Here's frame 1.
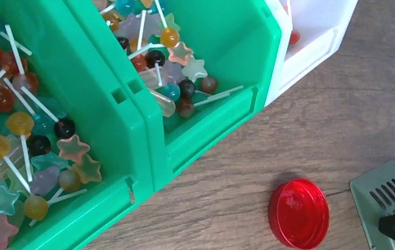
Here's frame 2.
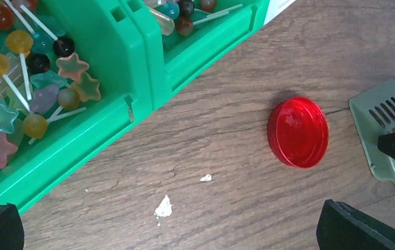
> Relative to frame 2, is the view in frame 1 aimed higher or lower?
higher
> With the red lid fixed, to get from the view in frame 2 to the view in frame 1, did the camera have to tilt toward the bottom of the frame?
no
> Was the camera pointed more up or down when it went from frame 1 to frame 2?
down
